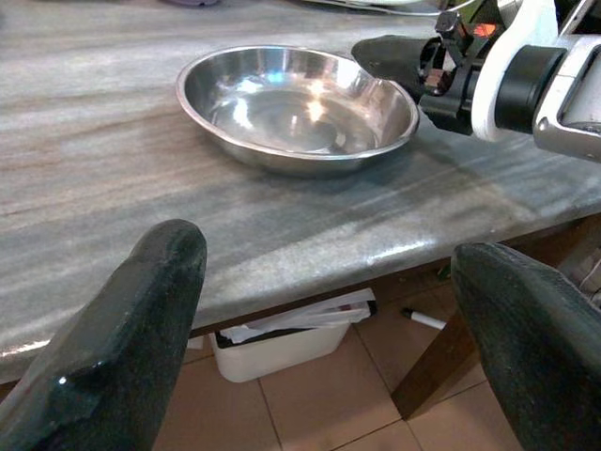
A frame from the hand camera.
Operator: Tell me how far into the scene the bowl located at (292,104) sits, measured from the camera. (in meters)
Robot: 0.261 m
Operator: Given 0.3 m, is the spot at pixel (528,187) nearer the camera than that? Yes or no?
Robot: Yes
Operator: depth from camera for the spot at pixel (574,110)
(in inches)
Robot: 7.4 in
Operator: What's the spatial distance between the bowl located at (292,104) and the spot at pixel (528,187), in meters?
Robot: 0.158 m
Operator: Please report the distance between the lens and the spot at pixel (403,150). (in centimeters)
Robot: 23.8 cm
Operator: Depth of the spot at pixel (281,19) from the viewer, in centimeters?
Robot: 39.7 cm
